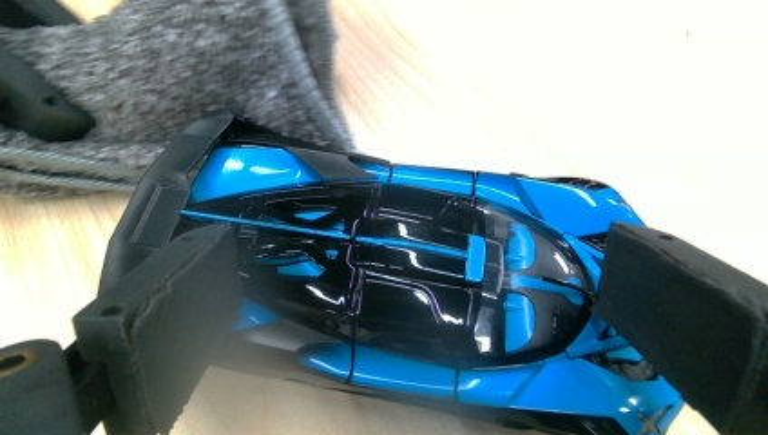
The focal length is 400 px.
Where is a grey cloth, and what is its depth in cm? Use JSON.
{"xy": [174, 58], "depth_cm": 10.2}
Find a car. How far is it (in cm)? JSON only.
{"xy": [419, 269], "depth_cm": 9.1}
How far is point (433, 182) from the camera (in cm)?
11.2
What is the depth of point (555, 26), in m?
0.18
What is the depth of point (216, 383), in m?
0.11
